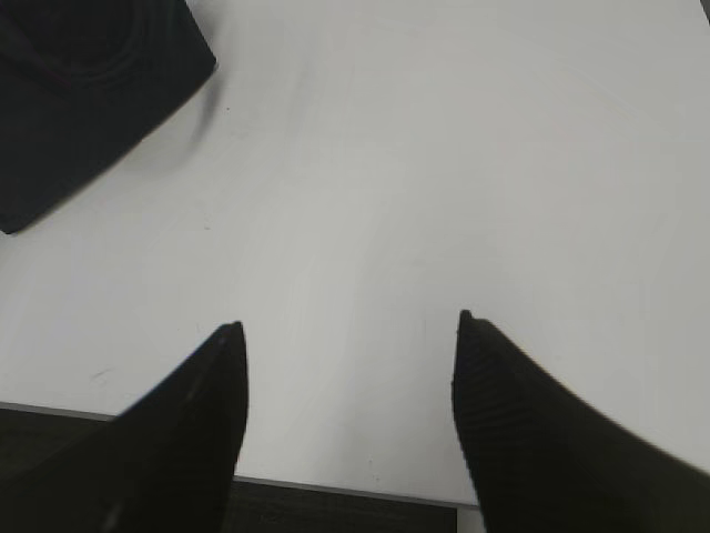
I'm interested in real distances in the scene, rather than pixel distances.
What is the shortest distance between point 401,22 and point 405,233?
26.1 centimetres

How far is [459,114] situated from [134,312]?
0.309 m

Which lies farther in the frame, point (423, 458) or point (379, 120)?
point (379, 120)

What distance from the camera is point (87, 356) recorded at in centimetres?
35.6

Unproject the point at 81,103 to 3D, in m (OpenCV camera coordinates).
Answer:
(-0.192, -0.099, 0.383)

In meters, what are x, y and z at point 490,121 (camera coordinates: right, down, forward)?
(0.116, -0.108, 0.474)

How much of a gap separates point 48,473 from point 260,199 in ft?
1.211

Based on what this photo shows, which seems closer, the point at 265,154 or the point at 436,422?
the point at 436,422

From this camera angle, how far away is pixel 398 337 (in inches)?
14.25

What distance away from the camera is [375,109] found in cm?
48.5

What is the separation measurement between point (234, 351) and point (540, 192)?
1.214ft

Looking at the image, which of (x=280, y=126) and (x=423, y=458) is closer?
(x=423, y=458)

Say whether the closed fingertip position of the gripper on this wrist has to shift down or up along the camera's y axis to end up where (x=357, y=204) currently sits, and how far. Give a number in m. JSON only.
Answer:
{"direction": "up", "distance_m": 0.058}

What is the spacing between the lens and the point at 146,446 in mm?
73

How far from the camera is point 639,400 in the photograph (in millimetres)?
336

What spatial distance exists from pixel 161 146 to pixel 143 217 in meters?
0.075

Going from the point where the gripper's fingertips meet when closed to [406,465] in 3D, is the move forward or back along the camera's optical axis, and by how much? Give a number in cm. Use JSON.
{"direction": "forward", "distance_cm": 19.6}

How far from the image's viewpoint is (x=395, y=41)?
538 millimetres

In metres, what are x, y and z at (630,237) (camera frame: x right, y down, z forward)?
(0.202, -0.007, 0.405)

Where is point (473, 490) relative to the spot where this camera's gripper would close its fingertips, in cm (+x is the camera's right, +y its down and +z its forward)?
(6.6, 11.2, 18.8)

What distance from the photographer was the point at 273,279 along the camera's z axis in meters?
0.388

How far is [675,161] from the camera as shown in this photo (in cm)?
44.6

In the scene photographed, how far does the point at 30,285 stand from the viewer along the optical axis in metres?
0.386

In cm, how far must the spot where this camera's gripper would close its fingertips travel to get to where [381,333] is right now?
24.5

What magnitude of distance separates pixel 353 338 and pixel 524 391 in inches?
10.96
